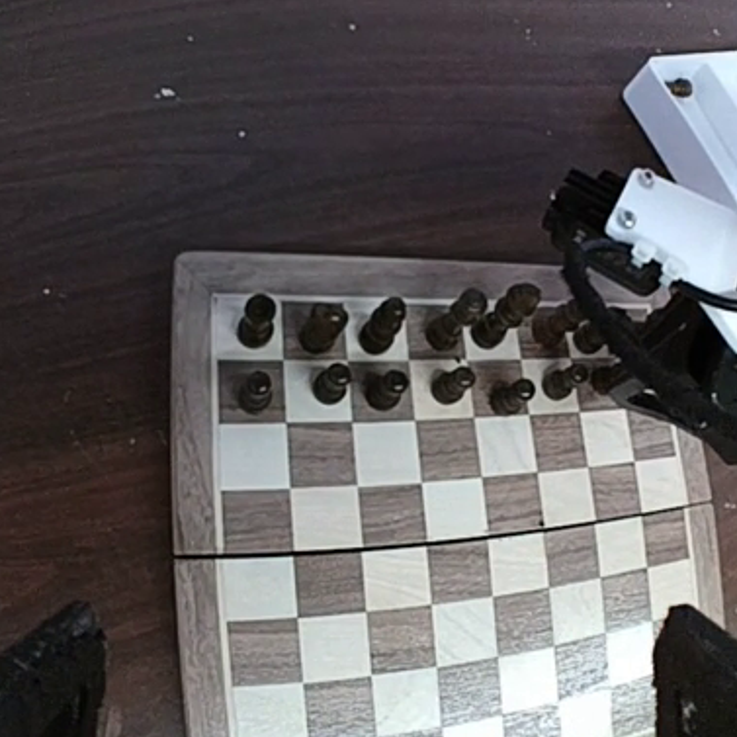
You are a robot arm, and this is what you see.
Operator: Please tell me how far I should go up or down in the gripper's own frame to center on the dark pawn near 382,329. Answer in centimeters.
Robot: 4.3 cm down
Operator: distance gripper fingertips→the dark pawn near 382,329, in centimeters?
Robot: about 20.7 cm
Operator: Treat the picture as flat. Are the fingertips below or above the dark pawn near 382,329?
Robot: below
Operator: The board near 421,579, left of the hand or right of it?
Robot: right
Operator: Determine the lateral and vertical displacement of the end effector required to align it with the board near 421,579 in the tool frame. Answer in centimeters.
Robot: 1.8 cm right and 14.0 cm down
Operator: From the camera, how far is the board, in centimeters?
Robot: about 28.1 cm
